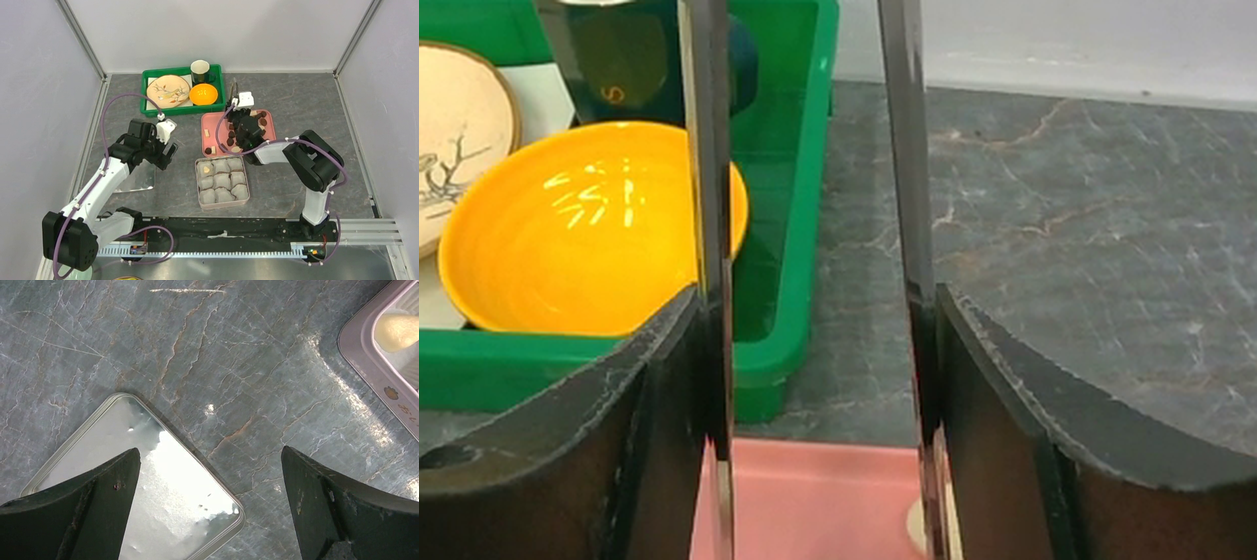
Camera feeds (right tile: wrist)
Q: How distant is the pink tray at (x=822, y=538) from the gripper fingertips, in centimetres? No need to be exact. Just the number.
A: 16
